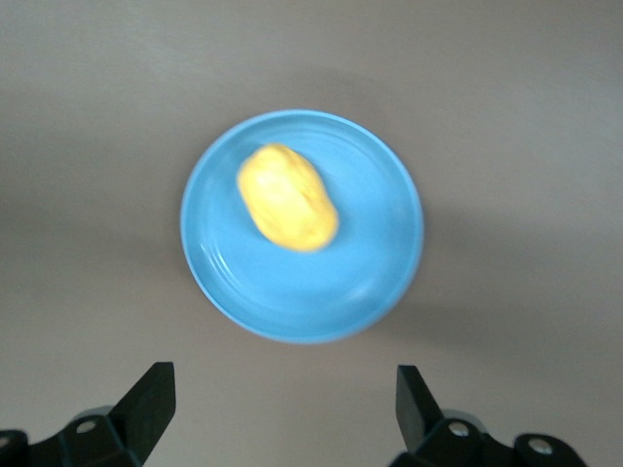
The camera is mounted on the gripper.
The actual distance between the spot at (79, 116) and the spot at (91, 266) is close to one hundred thirty-five millimetres.
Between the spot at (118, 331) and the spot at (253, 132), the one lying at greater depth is the spot at (118, 331).
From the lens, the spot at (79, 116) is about three hundred eighteen millimetres away.
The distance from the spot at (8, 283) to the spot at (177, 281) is one hundred sixty-six millimetres.
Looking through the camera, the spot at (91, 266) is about three hundred fifty-two millimetres away.
